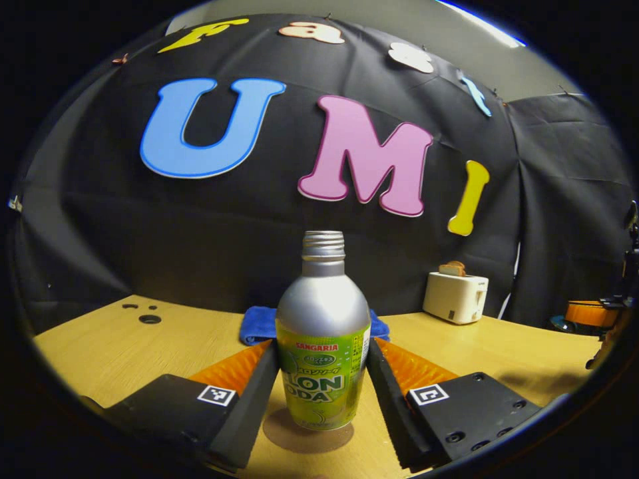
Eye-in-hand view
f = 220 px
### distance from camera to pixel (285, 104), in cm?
42.0

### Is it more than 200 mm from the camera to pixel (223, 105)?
Yep.

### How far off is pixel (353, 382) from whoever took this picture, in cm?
11.1

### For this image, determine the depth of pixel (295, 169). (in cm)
44.1

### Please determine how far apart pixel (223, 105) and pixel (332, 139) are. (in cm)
29.4

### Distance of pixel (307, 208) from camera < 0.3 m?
Nope.

